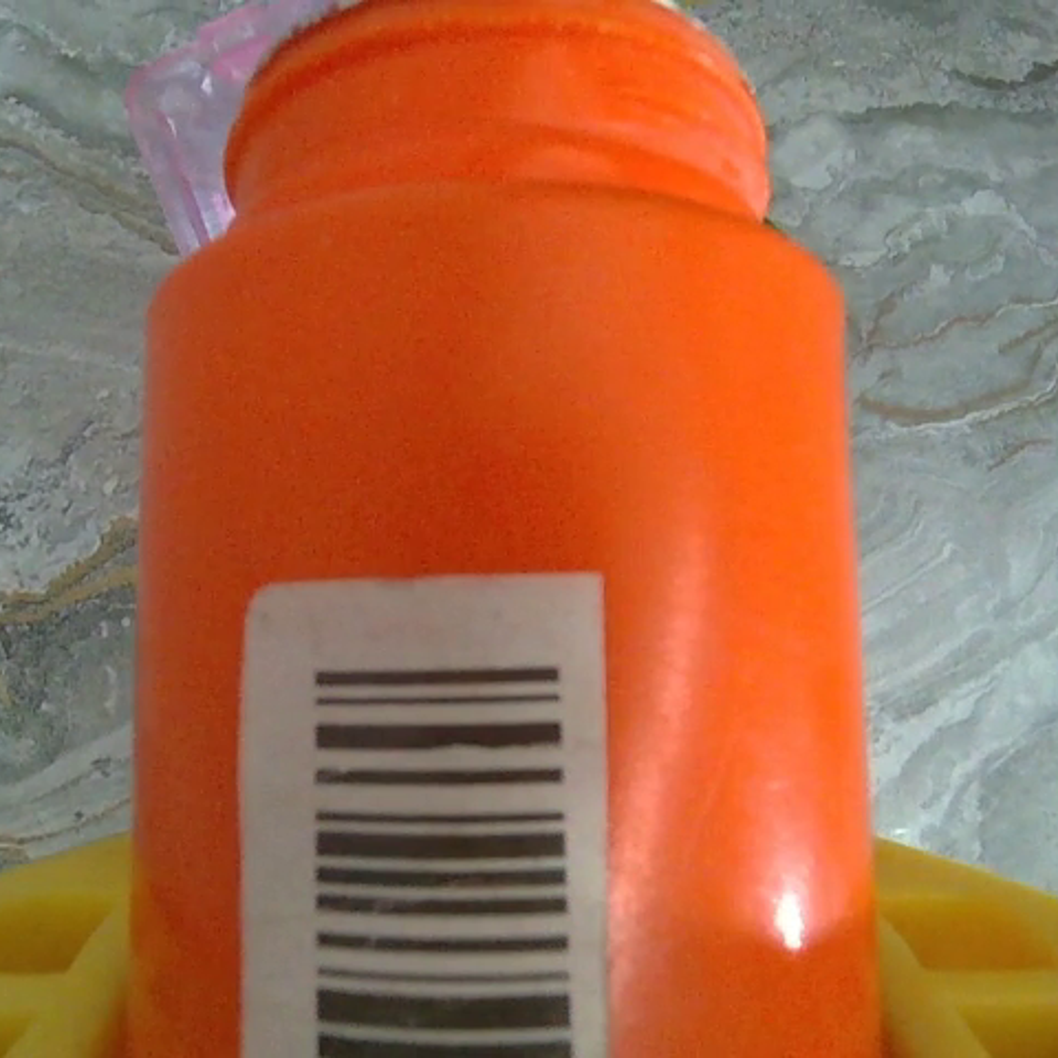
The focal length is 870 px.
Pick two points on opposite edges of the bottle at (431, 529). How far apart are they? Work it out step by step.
True size ~ 5.3 cm
Edge pixels: (144, 529), (854, 529)
Size in pixels = 854 - 144 = 710 px
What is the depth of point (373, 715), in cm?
5.2
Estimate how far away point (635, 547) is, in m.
0.054
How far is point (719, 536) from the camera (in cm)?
5.6
